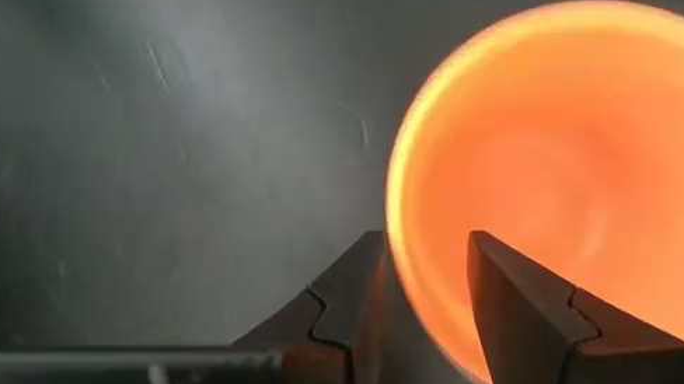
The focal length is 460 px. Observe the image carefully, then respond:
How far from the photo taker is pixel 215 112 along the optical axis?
204mm

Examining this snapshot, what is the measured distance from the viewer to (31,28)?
0.23 m

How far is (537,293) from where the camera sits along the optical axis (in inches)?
2.77

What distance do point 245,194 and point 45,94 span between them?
0.11m

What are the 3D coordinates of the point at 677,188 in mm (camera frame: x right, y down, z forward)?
(101, -1, 127)

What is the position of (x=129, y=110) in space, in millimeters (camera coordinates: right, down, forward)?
(-95, -37, 212)

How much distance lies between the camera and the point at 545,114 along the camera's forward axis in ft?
0.49

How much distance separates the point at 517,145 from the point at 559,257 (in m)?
0.04

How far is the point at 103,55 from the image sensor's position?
217mm

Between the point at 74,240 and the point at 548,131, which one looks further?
the point at 74,240

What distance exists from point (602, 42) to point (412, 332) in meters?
0.12

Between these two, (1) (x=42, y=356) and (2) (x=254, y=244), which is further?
(2) (x=254, y=244)

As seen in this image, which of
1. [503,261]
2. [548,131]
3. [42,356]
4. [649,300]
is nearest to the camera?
[42,356]

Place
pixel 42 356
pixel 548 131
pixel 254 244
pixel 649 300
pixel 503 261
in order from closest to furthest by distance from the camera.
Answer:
1. pixel 42 356
2. pixel 503 261
3. pixel 649 300
4. pixel 548 131
5. pixel 254 244

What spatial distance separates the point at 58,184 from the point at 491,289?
203 millimetres

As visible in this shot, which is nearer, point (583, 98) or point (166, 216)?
point (583, 98)

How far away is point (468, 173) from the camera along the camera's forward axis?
0.551ft

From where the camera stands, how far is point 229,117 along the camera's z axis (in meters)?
0.20

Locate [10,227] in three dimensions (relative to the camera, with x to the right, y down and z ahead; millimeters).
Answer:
(-147, 16, 217)

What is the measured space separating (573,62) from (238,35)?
0.14 m

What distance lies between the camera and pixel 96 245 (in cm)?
20.9

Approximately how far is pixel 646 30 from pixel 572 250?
0.09 m

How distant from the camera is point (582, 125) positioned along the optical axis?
0.15 metres
